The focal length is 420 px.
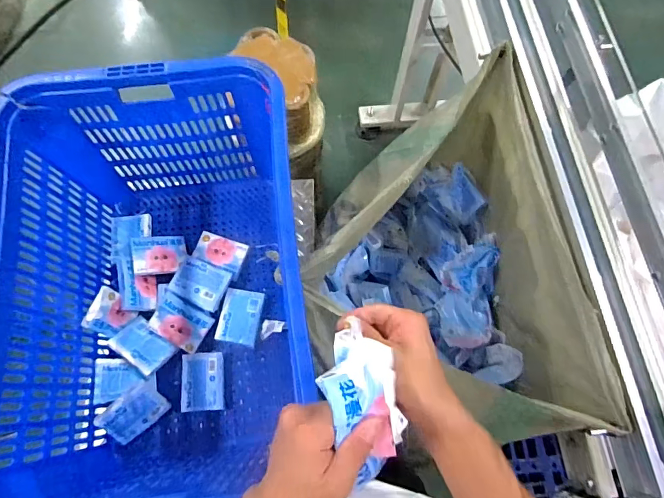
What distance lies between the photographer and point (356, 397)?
336 millimetres

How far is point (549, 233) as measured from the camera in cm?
65.8

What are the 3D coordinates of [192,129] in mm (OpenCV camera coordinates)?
(-307, -262, 933)

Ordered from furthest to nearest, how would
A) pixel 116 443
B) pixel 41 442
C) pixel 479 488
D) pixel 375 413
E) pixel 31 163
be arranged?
pixel 116 443, pixel 31 163, pixel 41 442, pixel 479 488, pixel 375 413

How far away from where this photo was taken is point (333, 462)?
32.8 centimetres

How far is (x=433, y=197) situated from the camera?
41.88 inches

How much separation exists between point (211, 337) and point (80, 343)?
262 millimetres

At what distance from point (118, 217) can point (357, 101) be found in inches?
81.19

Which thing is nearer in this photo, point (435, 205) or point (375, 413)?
point (375, 413)

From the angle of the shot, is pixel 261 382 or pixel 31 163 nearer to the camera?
pixel 31 163

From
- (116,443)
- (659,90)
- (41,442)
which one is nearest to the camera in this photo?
(41,442)

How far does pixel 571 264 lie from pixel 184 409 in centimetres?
80.9

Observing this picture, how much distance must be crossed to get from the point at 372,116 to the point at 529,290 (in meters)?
1.353

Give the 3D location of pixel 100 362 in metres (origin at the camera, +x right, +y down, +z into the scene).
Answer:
(-0.510, 0.249, 0.934)

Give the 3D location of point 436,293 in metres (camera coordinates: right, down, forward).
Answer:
(0.232, 0.097, 0.936)

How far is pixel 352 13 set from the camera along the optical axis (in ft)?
8.454

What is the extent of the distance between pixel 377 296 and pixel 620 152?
0.503 meters

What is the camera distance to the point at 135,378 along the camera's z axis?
92.5cm

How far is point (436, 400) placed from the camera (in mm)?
390

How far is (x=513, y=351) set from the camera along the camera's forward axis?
806 mm

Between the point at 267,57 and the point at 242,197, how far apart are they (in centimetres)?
35.6

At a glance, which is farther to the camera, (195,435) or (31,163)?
(195,435)

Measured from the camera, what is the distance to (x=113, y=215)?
1095 millimetres
